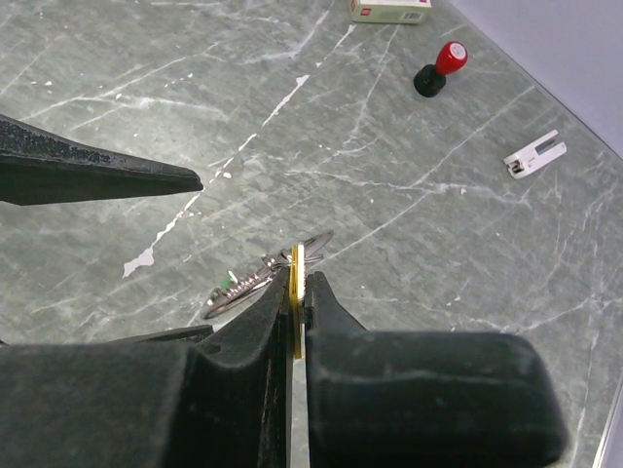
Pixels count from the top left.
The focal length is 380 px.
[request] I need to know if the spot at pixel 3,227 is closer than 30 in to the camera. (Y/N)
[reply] Y.
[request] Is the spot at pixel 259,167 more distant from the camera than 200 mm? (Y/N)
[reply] Y.
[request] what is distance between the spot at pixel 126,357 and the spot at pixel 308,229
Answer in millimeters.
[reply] About 408 mm.
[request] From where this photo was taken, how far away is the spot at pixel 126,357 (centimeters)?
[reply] About 3.8 cm.
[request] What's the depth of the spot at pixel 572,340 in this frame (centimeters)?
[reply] About 52.3 cm.
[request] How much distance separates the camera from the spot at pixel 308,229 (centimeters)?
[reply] About 44.6 cm.
